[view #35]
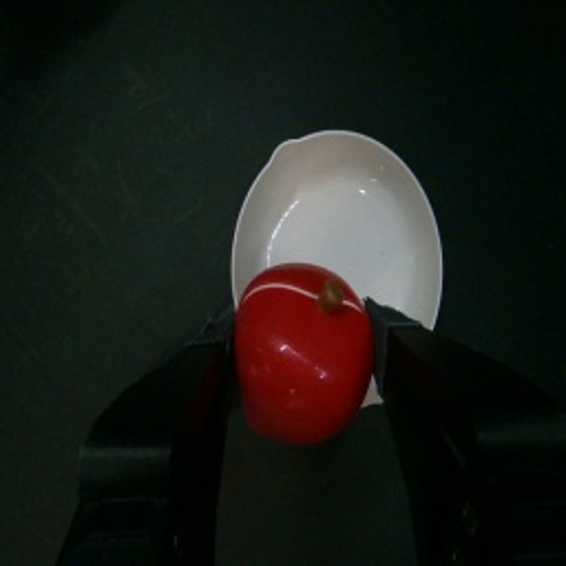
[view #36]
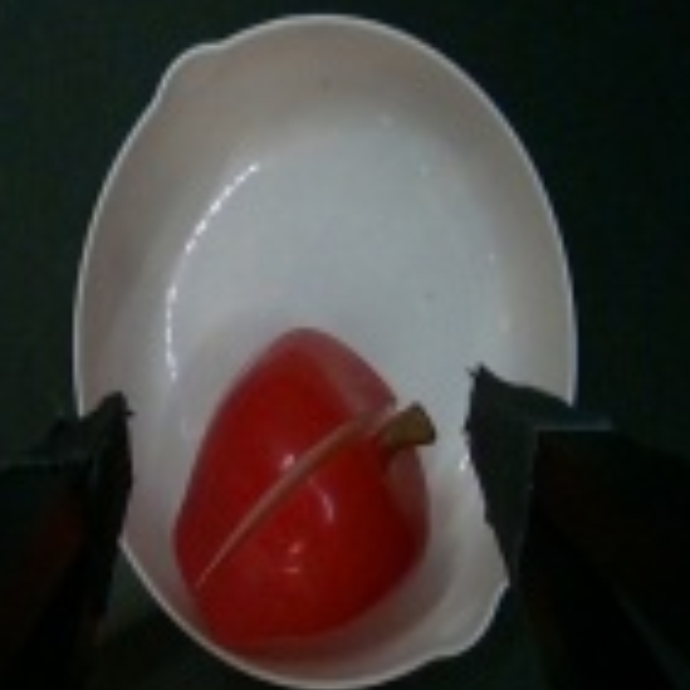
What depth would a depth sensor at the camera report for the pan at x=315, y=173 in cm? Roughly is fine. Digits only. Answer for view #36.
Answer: 19
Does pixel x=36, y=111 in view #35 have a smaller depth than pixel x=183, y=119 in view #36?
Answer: no
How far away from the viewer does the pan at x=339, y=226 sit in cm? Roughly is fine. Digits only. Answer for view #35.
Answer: 21
